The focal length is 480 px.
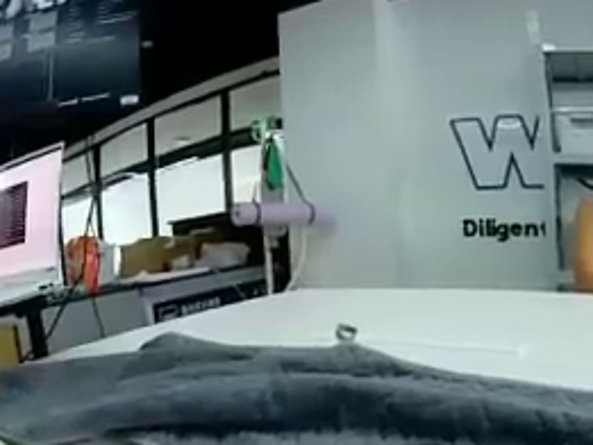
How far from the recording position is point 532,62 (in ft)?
8.23

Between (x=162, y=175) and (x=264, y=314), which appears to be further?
(x=162, y=175)

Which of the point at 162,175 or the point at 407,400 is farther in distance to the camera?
the point at 162,175

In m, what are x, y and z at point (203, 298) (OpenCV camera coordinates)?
(-0.527, 0.412, 2.644)

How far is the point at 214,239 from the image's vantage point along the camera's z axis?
3283 mm

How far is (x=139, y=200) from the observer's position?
492.7cm

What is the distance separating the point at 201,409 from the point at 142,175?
15.940 ft

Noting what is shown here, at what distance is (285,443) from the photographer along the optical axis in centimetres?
30.7

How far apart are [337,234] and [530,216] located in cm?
118.1

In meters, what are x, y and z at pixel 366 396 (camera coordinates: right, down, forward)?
(0.052, 0.129, 0.335)

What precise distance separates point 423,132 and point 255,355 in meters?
2.53

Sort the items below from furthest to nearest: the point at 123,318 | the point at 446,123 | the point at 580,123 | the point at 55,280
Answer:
the point at 446,123, the point at 123,318, the point at 580,123, the point at 55,280

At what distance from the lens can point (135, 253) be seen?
3.12 m

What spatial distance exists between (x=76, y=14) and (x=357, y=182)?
232.4 centimetres

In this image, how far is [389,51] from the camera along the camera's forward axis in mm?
2947

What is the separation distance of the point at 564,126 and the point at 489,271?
0.99 meters

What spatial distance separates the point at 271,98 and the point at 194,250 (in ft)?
5.00

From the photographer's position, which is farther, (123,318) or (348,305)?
(123,318)

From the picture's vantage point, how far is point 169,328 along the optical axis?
91.6 cm

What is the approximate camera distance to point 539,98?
2.48 m

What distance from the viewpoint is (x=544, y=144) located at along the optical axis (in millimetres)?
2454

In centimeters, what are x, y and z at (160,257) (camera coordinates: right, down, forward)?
(-92.5, 20.4, 317.6)

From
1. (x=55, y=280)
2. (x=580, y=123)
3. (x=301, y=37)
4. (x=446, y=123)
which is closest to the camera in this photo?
(x=55, y=280)
